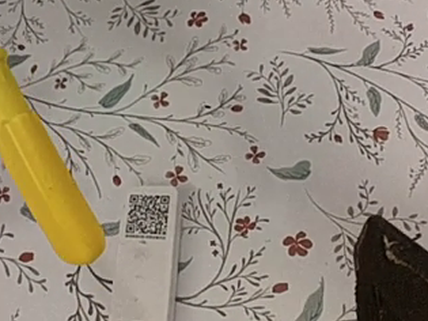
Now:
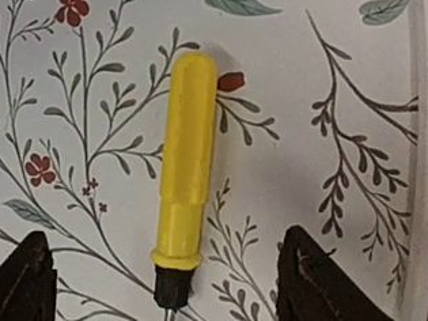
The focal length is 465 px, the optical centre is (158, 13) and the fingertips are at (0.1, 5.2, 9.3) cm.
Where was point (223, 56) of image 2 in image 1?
[25, 243]
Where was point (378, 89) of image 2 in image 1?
[103, 270]
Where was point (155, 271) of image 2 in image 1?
out of view
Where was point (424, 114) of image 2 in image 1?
[114, 285]
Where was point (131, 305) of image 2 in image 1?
out of view
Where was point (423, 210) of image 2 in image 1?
out of view
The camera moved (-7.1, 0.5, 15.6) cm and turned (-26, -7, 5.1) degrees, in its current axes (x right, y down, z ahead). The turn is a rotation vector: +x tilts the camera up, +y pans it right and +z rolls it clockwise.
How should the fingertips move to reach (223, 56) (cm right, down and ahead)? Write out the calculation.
In image 1: (25, 243)
Lens distortion: too large to triangulate
Estimated depth ≈ 18.2 cm
Right of the camera = (x - centre x) * depth / focal length = (223 - 158) * 18.2 / 465 = 2.5 cm
Down from the camera = (y - centre y) * depth / focal length = (56 - 13) * 18.2 / 465 = 1.7 cm
Offset = (right, down, depth) - fingertips = (2.5, 1.7, 18.2) - (0.1, 5.2, 9.3) = (2.4, -3.5, 8.9) cm
Between the fingers? no
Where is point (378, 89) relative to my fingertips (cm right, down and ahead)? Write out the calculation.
In image 1: (103, 270)
Lens distortion: too large to triangulate
Estimated depth ≈ 15.7 cm
Right of the camera ≈ 8.1 cm
Down from the camera ≈ 2.8 cm
Offset = (right, down, depth) - fingertips = (8.1, 2.8, 15.7) - (0.1, 5.2, 9.3) = (8.0, -2.4, 6.4) cm
Between the fingers? no
